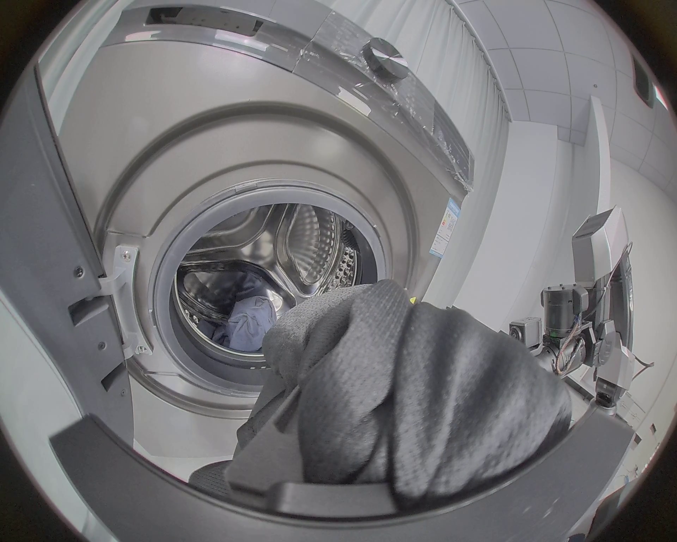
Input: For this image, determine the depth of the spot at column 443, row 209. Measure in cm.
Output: About 30.0 centimetres.
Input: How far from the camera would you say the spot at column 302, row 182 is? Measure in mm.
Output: The depth is 170 millimetres.
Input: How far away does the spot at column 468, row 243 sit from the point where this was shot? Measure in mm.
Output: The camera is 1628 millimetres from the spot at column 468, row 243.
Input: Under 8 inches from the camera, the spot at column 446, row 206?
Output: Nope.
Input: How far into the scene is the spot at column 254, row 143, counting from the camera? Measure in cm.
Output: That's 13.6 centimetres.
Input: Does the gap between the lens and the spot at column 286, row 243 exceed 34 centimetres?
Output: Yep.
